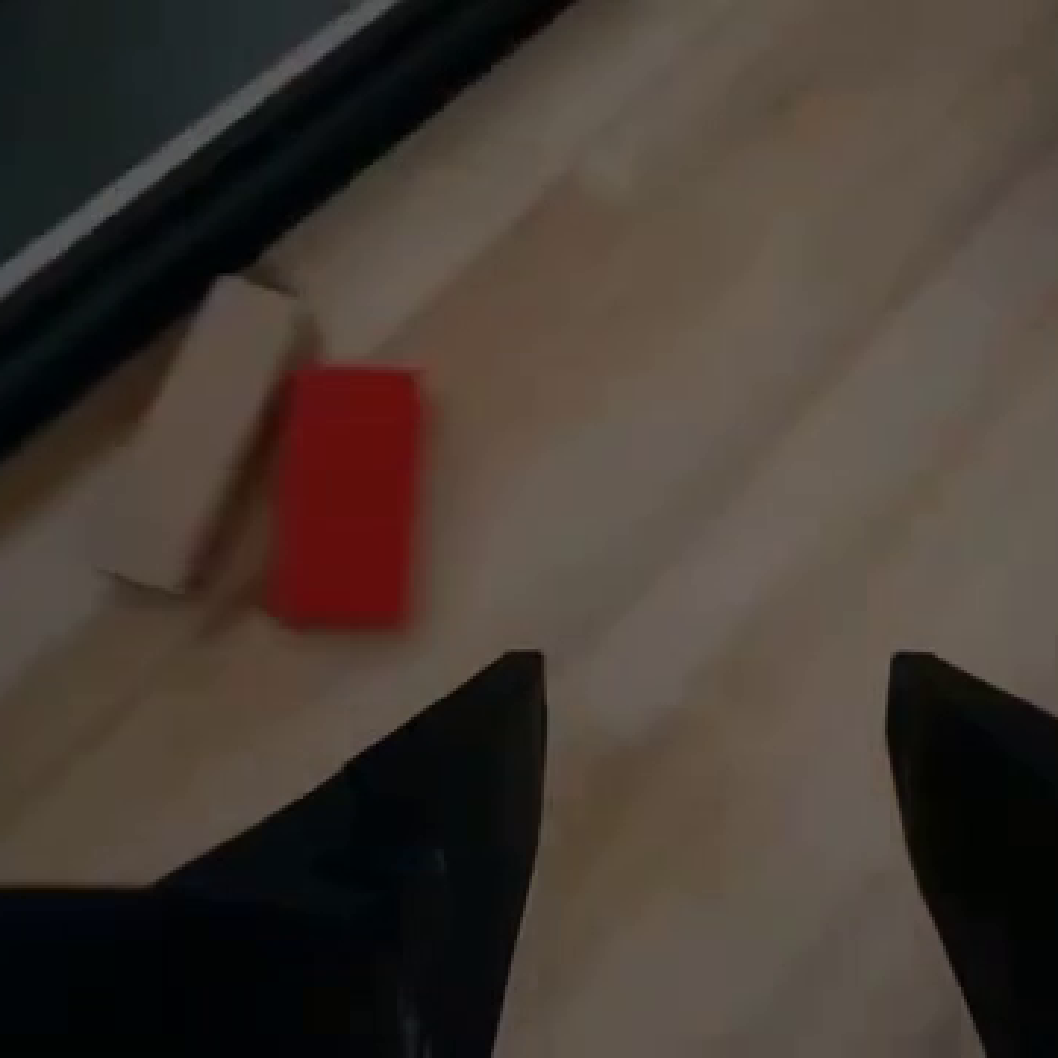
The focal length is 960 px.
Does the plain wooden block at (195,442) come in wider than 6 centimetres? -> No.
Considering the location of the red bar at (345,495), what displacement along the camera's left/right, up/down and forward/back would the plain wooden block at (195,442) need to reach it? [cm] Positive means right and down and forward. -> [3.6, 1.2, -0.2]
